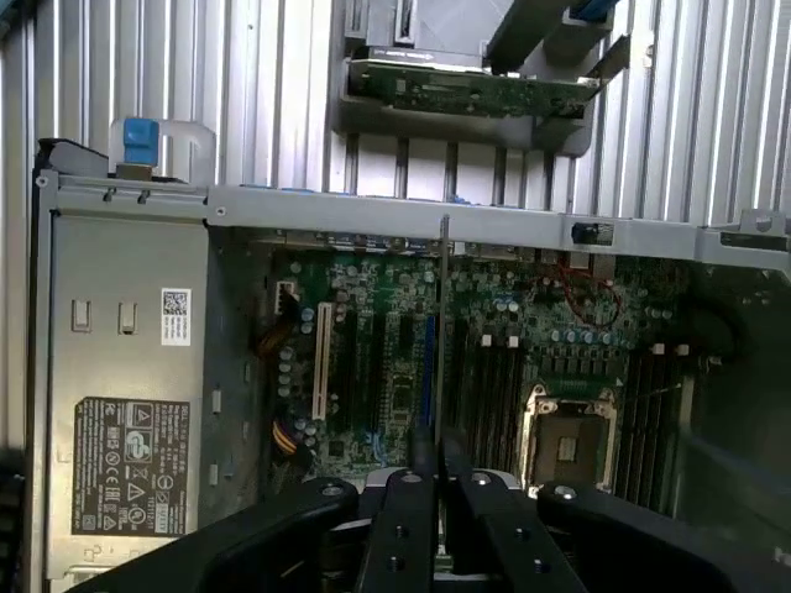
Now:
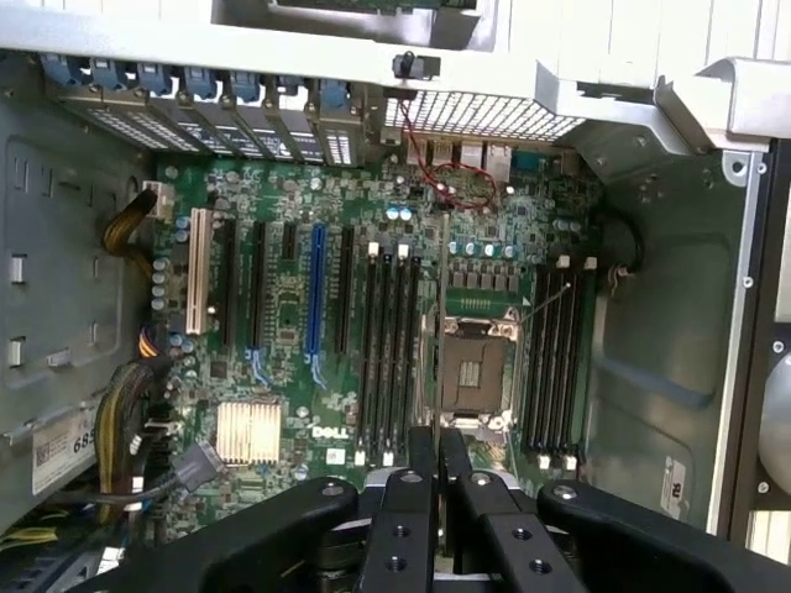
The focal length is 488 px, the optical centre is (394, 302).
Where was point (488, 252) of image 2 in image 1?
[588, 340]
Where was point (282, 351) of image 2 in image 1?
[395, 431]
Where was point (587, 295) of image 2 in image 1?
[675, 376]
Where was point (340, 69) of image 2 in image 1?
[528, 239]
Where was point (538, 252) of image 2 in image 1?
[631, 337]
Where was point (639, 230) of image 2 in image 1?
[736, 327]
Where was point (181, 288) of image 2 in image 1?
[302, 374]
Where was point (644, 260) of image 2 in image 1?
[741, 354]
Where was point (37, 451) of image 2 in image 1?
hidden
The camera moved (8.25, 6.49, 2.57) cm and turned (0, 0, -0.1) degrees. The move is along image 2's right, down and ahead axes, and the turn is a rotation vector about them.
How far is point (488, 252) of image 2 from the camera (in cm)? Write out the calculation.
Match in image 1: (588, 340)
Lens distortion: small
Corrected for the turn = (588, 340) rotated by (0, 0, 0.1) degrees = (588, 340)
Shift in x = 588 - 488 = 100 px
Pixels from centre = 588 - 394 = 194 px
Depth = (focal length * move right - pixels from centre * move ahead) / shift = (488 * 8.25 - 194 * 2.57) / 100 = (4026 - 498.58) / 100 = 3527.42 / 100 = 35.3 cm
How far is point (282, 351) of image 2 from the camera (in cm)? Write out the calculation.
Match in image 1: (395, 431)
Lens distortion: small
Corrected for the turn = (395, 431) rotated by (0, 0, 0.1) degrees = (395, 431)
Shift in x = 395 - 282 = 113 px
Pixels from centre = 395 - 394 = 1 px
Depth = (focal length * move right - pixels from centre * move ahead) / shift = (488 * 8.25 - 1 * 2.57) / 113 = (4026 - 2.57) / 113 = 4023.43 / 113 = 35.6 cm
